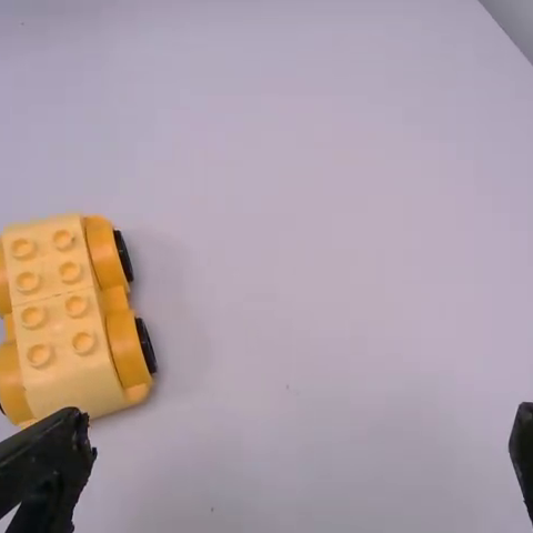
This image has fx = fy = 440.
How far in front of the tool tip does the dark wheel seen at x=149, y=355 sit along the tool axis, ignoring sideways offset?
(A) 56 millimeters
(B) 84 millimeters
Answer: B
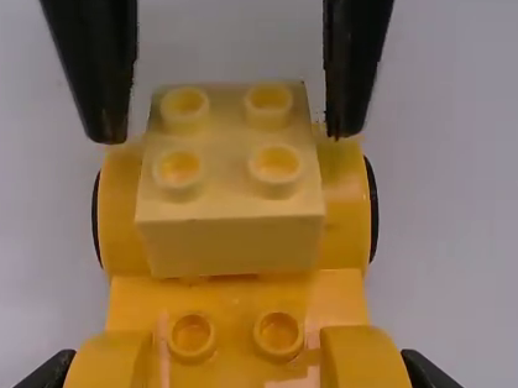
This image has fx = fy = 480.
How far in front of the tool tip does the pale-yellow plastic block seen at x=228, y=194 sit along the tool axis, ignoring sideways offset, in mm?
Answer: 6 millimeters
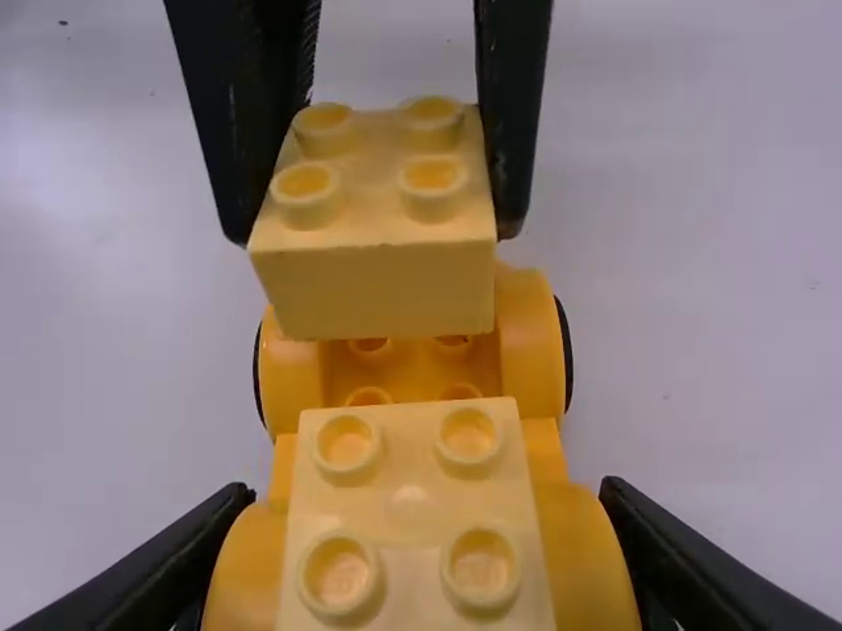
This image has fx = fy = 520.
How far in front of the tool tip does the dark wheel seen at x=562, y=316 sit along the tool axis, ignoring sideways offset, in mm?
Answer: 24 millimeters
